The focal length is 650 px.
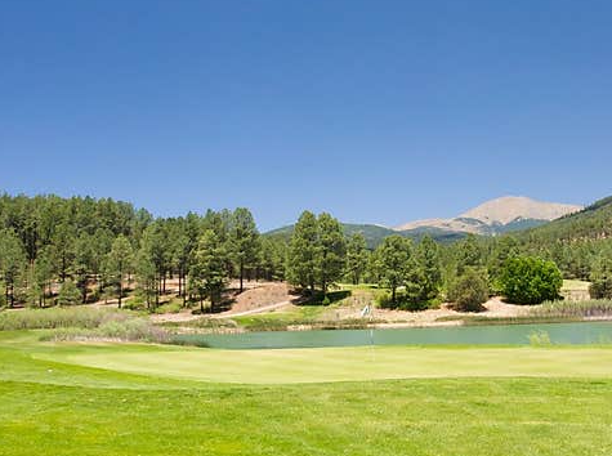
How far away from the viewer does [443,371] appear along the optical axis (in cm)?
2193

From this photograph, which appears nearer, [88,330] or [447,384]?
[447,384]

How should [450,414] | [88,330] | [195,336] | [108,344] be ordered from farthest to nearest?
[195,336] → [88,330] → [108,344] → [450,414]

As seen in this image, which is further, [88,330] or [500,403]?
[88,330]

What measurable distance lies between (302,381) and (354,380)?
168 cm

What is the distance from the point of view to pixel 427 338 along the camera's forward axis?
2589 inches

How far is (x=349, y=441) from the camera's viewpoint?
1188 centimetres

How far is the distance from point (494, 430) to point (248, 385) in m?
8.24

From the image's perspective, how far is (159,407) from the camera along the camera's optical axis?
14697 millimetres

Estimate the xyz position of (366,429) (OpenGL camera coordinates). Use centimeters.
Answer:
(122, -401, -1259)

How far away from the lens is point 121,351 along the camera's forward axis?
30671 mm

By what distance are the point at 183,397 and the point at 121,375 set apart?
217 inches

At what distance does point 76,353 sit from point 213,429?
61.4 ft

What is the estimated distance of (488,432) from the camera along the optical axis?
12.1 metres

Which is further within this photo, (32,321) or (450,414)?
(32,321)

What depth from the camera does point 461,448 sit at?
36.8 feet

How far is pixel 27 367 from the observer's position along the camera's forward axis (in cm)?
2138

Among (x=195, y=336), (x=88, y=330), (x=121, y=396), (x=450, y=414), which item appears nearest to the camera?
(x=450, y=414)

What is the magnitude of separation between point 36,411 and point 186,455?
4770mm

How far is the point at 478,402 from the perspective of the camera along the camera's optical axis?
47.6 ft

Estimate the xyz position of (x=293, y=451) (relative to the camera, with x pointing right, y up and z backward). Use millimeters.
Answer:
(-189, -3903, -11221)

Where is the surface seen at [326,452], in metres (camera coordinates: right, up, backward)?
(0.39, -3.94, -11.17)

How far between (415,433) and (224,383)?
29.7 ft
